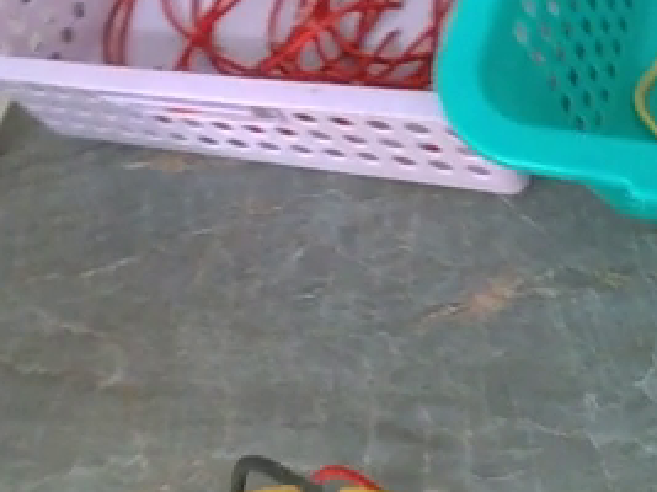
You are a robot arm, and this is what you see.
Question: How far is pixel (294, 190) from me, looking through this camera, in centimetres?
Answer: About 40.6cm.

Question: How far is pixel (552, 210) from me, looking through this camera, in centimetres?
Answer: About 36.1cm.

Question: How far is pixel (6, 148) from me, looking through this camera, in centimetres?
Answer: About 47.6cm.

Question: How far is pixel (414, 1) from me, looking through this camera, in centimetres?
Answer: About 42.1cm.

